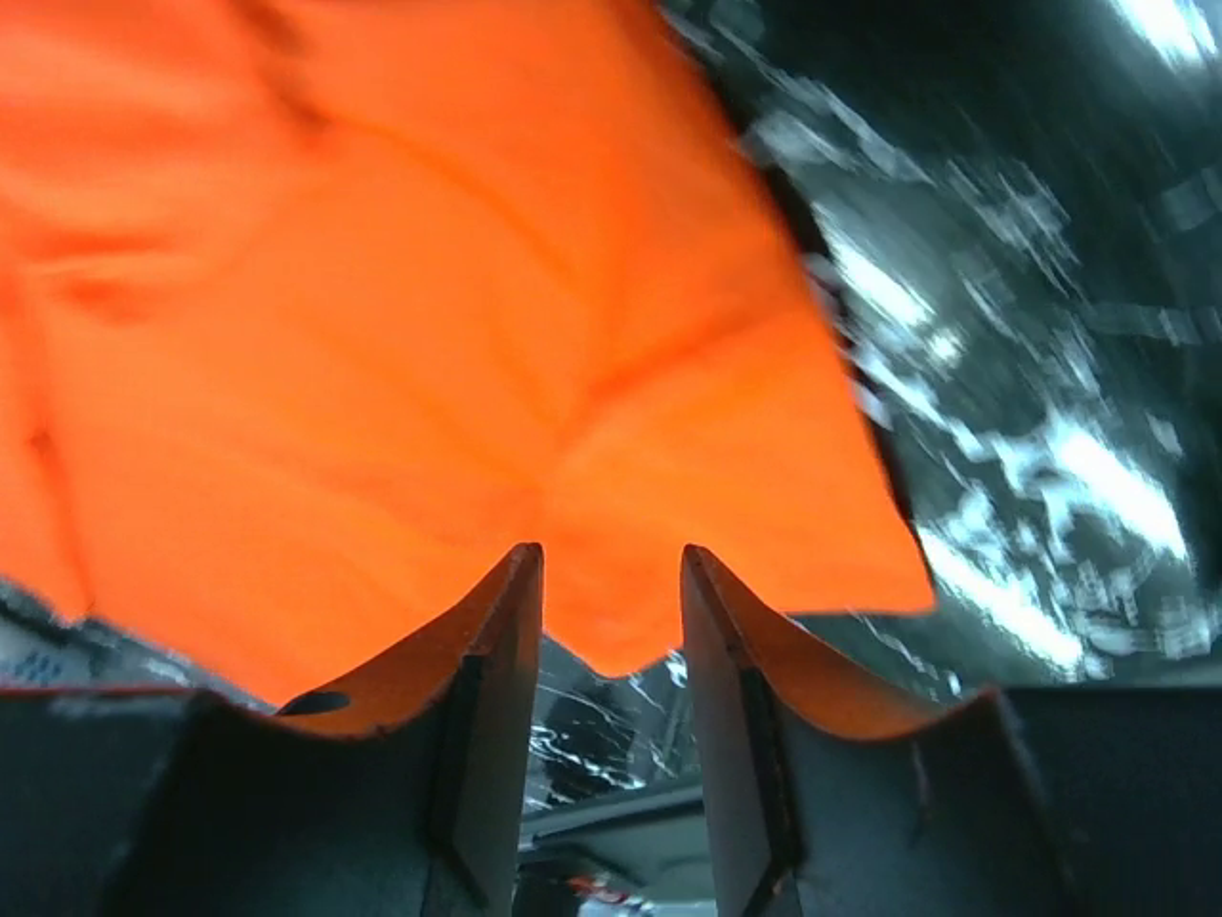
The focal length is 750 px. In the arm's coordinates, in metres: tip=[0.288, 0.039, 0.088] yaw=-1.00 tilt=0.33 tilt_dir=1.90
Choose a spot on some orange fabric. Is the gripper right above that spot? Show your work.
Orange fabric: pixel (388, 291)
Going straight down, the gripper lands at: (703, 340)
Error right in the picture ~ -0.096 m
Error up in the picture ~ -0.002 m
Picture right, in the arm's axes = (cos(yaw), sin(yaw)) = (cos(-1.00), sin(-1.00)) = (0.540, -0.841)
Picture up, in the arm's axes = (-sin(yaw), cos(yaw)) = (0.841, 0.540)
Move = error right * picture right + error up * picture up = -0.096 * (0.540, -0.841) + (-0.002) * (0.841, 0.540) = (-0.054, 0.080) m
Target = tip + move = (0.288, 0.039) + (-0.054, 0.080) = (0.234, 0.119) m
Length of the move = sqrt((-0.054)**2 + 0.080**2) = 0.097 m
Lined up (within 0.02 m)? 0.097 >= 0.02, so no
